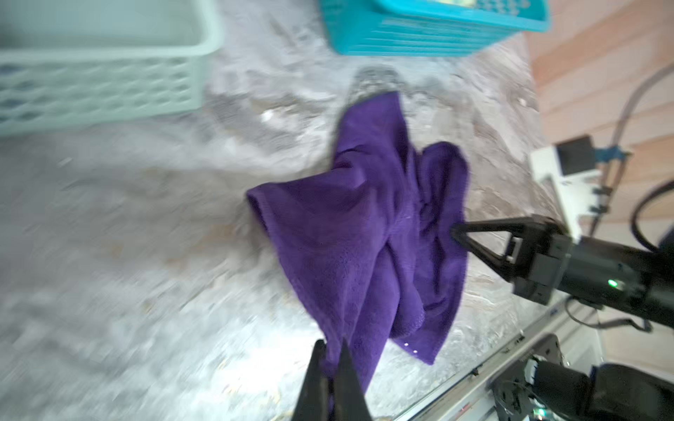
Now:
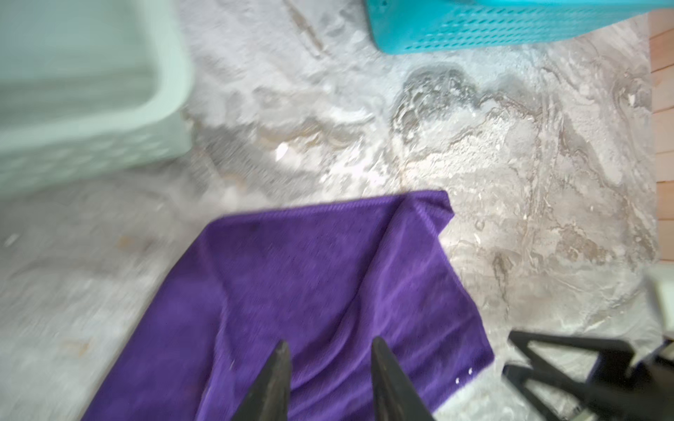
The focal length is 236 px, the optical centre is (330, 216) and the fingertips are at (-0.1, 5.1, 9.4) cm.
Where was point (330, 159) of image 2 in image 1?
[304, 124]
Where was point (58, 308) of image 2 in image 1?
[99, 217]
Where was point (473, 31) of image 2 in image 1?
[399, 39]
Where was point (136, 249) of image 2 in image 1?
[159, 176]
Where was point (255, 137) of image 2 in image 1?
[247, 103]
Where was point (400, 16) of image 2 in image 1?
[347, 22]
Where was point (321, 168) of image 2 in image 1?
[298, 130]
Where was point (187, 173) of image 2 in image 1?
[198, 125]
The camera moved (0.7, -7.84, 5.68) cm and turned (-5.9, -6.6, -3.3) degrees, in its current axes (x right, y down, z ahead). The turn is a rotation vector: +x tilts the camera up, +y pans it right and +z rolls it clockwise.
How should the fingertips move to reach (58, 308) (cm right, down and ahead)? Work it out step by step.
Same point in image 1: (99, 217)
Lens distortion: small
With the camera's turn undone = (99, 217) rotated by (5.9, 6.6, 3.3) degrees = (147, 182)
Shift in y = 182 - 308 = -126 px
Pixels from centre = 182 - 216 = -34 px
Depth = (focal length * move down - pixels from centre * move ahead) / shift = (236 * (-7.84) - (-34) * 5.68) / (-126) = (-1850.24 - (-193.12)) / (-126) = -1657.12 / (-126) = 13.2 cm
Right of the camera ≈ -15.3 cm
Down from the camera ≈ 4.8 cm
Offset = (right, down, depth) - fingertips = (-15.3, 4.8, 13.2) - (-0.1, 5.1, 9.4) = (-15.2, -0.3, 3.8) cm
Between the fingers? no
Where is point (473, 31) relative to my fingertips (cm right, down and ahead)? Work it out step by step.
Same point in image 1: (399, 39)
Lens distortion: small, but non-square pixels can throw off triangulation
Depth ≈ 18.8 cm
Right of the camera ≈ 11.4 cm
Down from the camera ≈ -13.8 cm
Offset = (right, down, depth) - fingertips = (11.4, -13.8, 18.8) - (-0.1, 5.1, 9.4) = (11.5, -18.9, 9.4) cm
Between the fingers? no
